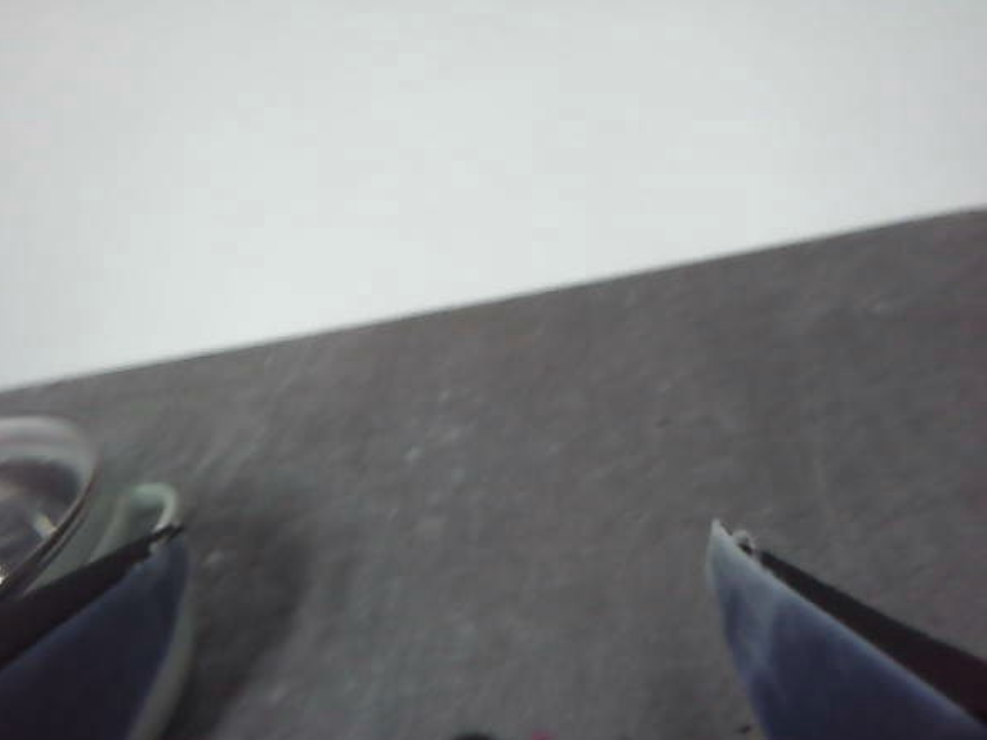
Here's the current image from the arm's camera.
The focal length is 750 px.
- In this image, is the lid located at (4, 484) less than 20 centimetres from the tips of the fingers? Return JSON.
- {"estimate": false}
